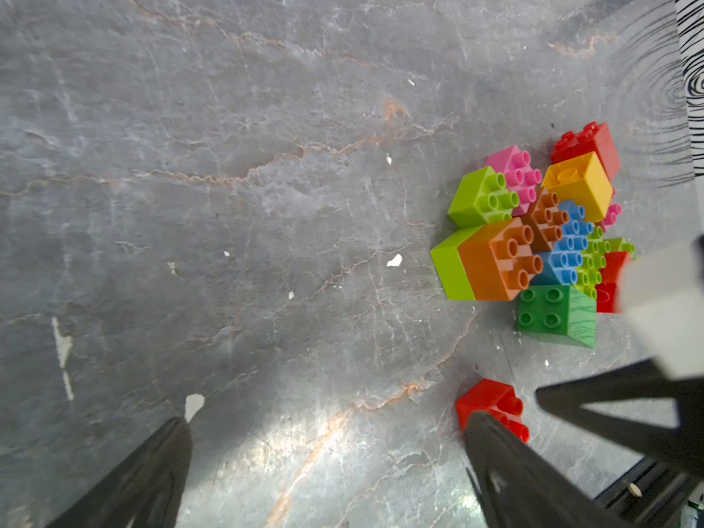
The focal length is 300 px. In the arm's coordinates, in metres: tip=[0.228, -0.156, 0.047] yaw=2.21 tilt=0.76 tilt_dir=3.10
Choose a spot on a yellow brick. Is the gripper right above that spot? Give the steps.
Yellow brick: pixel (577, 179)
Where the gripper would land: (276, 394)
Offset right in the picture ≈ 0.228 m
Offset up in the picture ≈ 0.119 m
Picture right, in the arm's axes = (cos(yaw), sin(yaw)) = (cos(2.21), sin(2.21)) = (-0.597, 0.803)
Picture up, in the arm's axes = (-sin(yaw), cos(yaw)) = (-0.803, -0.597)
Move = offset right × picture right + offset up × picture up = 0.228 × (-0.597, 0.803) + 0.119 × (-0.803, -0.597) = (-0.232, 0.112) m
New position = tip + move = (0.228, -0.156) + (-0.232, 0.112) = (-0.004, -0.044) m
Distance to move = √((-0.232)² + 0.112²) = 0.258 m
Lined up (within 0.02 m)? 0.258 ≥ 0.02, so no
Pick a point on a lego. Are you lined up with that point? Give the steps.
Lego: pixel (556, 310)
Where the gripper would land: (276, 394)
Offset right in the picture ≈ 0.185 m
Offset up in the picture ≈ 0.028 m
Picture right, in the arm's axes = (cos(yaw), sin(yaw)) = (cos(2.21), sin(2.21)) = (-0.597, 0.803)
Picture up, in the arm's axes = (-sin(yaw), cos(yaw)) = (-0.803, -0.597)
Move = offset right × picture right + offset up × picture up = 0.185 × (-0.597, 0.803) + 0.028 × (-0.803, -0.597) = (-0.133, 0.132) m
New position = tip + move = (0.228, -0.156) + (-0.133, 0.132) = (0.095, -0.024) m
Distance to move = √((-0.133)² + 0.132²) = 0.187 m
Lined up (within 0.02 m)? 0.187 ≥ 0.02, so no
